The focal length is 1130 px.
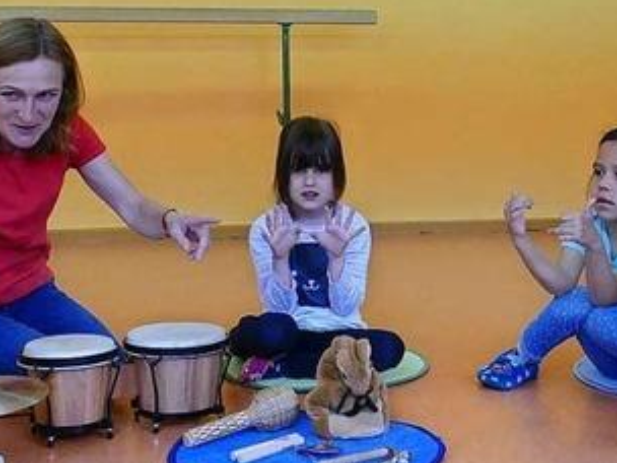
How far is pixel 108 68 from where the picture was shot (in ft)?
16.0

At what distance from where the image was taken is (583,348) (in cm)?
273

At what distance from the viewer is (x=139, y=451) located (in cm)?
218

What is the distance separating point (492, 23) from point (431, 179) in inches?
30.2

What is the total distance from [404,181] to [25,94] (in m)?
2.97

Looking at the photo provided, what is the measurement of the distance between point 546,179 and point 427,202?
58 cm

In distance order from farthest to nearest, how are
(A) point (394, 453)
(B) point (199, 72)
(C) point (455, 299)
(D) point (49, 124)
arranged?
1. (B) point (199, 72)
2. (C) point (455, 299)
3. (D) point (49, 124)
4. (A) point (394, 453)

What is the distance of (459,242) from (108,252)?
150 cm

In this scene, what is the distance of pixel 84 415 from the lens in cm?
221

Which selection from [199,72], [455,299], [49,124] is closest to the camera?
[49,124]

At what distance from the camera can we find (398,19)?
16.6 feet

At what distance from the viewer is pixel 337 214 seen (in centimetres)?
276

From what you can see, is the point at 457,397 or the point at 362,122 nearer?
the point at 457,397

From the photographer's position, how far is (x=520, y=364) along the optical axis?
106 inches

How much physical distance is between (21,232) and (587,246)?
1.28 m

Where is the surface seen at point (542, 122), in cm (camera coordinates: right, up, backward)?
(109, 51, -523)

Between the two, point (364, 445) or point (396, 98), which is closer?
point (364, 445)

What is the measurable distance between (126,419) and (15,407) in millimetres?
379

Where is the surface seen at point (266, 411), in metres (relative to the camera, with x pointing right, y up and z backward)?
(-0.08, -0.36, -2.25)

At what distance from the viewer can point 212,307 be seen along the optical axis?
11.7 feet

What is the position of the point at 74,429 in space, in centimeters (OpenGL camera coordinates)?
(-46, -39, -222)

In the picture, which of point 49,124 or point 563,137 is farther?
point 563,137

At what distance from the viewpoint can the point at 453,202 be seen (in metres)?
5.21
